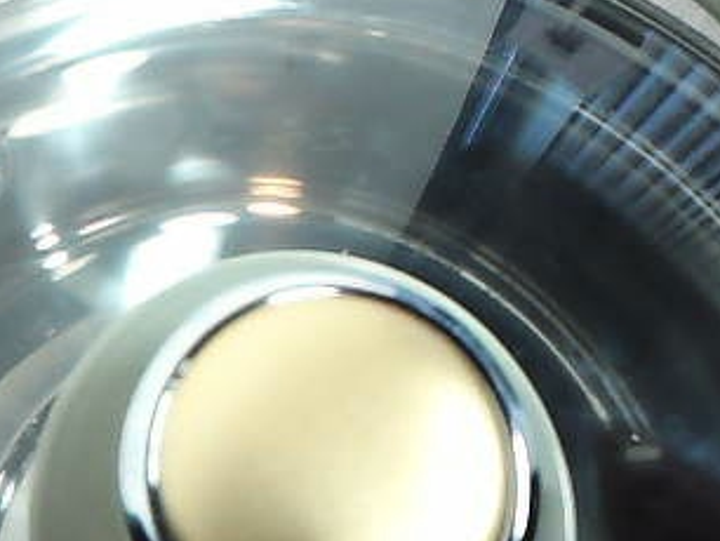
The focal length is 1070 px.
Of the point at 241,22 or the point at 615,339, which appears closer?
the point at 241,22

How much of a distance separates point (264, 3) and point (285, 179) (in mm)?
41

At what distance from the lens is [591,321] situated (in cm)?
24.5

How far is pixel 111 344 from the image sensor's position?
0.142 metres

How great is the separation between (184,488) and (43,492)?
0.107 feet

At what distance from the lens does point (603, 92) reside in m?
0.221

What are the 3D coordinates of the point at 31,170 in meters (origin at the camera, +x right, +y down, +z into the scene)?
(-0.067, -0.020, 0.213)

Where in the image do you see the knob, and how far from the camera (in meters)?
(332,483), 0.119 meters

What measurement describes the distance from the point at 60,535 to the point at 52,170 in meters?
0.101

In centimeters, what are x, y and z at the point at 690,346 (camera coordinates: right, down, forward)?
(6.8, 1.6, 23.0)

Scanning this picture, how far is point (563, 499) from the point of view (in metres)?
0.142

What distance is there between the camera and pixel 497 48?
222mm

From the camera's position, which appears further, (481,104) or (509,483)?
(481,104)

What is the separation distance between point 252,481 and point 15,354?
0.134m

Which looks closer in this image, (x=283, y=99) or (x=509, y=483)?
(x=509, y=483)

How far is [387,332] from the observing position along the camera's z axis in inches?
4.98

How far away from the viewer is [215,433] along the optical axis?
119 millimetres

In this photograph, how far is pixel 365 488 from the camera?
119 millimetres
